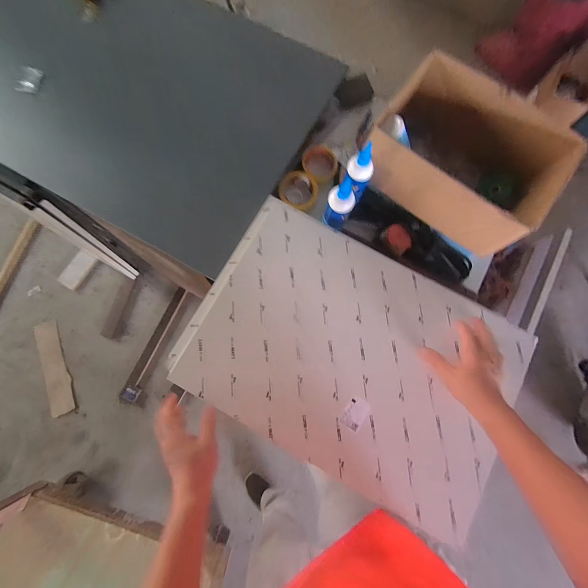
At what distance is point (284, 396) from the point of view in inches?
19.60

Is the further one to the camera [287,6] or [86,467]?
[287,6]

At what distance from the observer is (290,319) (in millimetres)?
523

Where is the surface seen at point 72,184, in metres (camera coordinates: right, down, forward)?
(-0.786, -0.390, 0.932)

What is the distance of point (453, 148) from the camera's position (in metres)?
0.682

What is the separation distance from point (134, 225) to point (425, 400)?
1.245 m

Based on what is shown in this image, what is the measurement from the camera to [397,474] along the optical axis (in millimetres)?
481

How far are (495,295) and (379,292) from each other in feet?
1.896

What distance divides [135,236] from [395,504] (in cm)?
126.8

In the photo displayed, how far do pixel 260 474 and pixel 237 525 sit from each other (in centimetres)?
22.7

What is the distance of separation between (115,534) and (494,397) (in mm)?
1363

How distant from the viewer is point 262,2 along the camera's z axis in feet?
6.356

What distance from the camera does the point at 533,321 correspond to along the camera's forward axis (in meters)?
0.753

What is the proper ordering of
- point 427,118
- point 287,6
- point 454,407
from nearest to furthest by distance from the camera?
point 454,407 → point 427,118 → point 287,6

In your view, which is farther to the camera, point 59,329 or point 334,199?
point 59,329

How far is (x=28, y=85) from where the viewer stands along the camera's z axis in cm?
67.9

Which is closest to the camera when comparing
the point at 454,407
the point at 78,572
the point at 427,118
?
the point at 454,407

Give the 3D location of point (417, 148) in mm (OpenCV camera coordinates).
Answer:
(335, -397, 714)

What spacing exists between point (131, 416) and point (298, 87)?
1544mm

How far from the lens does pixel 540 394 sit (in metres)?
1.452

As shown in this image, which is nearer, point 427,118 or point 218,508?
point 427,118

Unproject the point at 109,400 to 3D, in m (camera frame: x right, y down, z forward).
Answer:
(-0.915, 0.528, 1.301)

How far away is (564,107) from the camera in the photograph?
4.435 feet
